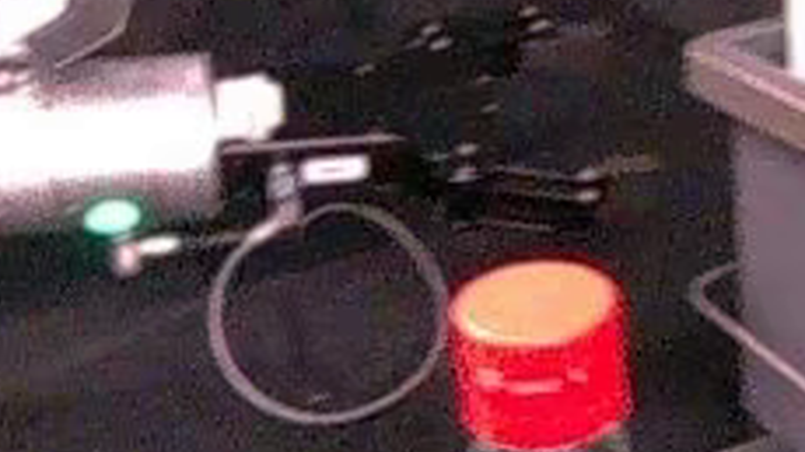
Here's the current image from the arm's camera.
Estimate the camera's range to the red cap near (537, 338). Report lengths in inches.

approx. 9 inches

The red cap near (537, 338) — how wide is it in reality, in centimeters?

approx. 3 centimeters

